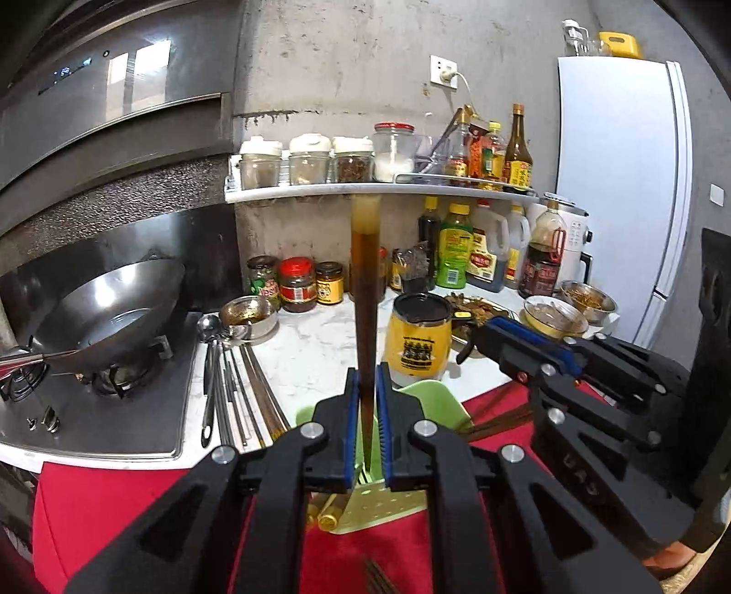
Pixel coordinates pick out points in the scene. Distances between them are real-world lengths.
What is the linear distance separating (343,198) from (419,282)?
0.919 feet

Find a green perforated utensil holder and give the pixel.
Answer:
(425, 398)

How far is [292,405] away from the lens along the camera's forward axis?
1.304 ft

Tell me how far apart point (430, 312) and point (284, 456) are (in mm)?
345

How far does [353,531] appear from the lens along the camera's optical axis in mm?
230

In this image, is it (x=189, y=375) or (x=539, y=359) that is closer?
(x=539, y=359)

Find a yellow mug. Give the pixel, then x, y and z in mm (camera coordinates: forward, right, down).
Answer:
[418,342], at (380, 73, 48)

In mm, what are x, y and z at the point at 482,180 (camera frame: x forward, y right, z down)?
(588, 282, -306)

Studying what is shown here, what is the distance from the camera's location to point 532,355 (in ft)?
0.381

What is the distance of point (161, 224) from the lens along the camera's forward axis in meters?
0.487

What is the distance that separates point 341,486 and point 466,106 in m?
0.751

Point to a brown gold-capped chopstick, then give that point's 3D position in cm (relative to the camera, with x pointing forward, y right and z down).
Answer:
[366, 297], at (7.6, 0.0, -0.3)

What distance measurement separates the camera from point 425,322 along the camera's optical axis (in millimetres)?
371

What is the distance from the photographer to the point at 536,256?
0.669 m

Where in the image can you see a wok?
[110, 315]

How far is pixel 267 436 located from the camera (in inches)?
13.38

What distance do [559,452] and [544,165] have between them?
108.5cm

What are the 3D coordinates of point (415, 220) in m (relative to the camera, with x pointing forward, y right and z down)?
(0.712, 0.133, -0.232)

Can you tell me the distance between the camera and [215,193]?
51.2 cm

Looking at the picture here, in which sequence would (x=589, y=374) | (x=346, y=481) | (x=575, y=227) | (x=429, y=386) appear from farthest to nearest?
(x=575, y=227)
(x=429, y=386)
(x=589, y=374)
(x=346, y=481)

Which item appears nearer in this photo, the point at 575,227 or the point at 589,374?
the point at 589,374
